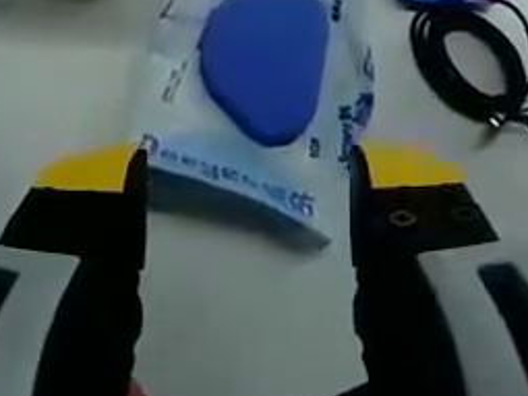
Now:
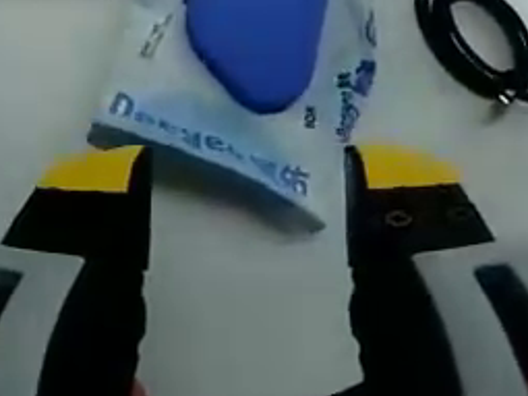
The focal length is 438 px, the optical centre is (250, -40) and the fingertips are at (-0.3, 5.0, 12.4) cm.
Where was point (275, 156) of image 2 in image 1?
[284, 183]
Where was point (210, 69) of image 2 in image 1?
[223, 108]
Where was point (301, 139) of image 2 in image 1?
[307, 168]
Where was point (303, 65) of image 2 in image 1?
[307, 100]
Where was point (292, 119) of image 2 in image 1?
[299, 150]
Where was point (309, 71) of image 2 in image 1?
[313, 105]
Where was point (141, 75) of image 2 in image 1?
[162, 117]
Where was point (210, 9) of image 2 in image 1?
[221, 53]
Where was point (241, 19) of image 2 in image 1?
[250, 61]
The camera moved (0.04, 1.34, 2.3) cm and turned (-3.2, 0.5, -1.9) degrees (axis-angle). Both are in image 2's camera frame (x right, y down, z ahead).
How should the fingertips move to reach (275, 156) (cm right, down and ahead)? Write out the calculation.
Same point in image 1: (284, 183)
Lens distortion: too large to triangulate
Estimated depth ≈ 17.4 cm
Right of the camera ≈ 1.1 cm
Down from the camera ≈ 8.4 cm
From the fingertips = (right, down, depth) - fingertips = (1.1, 8.4, 17.4) - (-0.3, 5.0, 12.4) = (1.4, 3.4, 5.0) cm
Between the fingers? no
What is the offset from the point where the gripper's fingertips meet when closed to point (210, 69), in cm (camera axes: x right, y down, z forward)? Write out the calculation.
Same point in image 1: (223, 108)
Lens distortion: too large to triangulate
Estimated depth ≈ 19.4 cm
Right of the camera = (x - centre x) · depth / focal length = (210 - 250) · 19.4 / 438 = -1.8 cm
Down from the camera = (y - centre y) · depth / focal length = (69 - (-40)) · 19.4 / 438 = 4.8 cm
From the fingertips = (right, down, depth) - fingertips = (-1.8, 4.8, 19.4) - (-0.3, 5.0, 12.4) = (-1.5, -0.2, 7.0) cm
Between the fingers? no
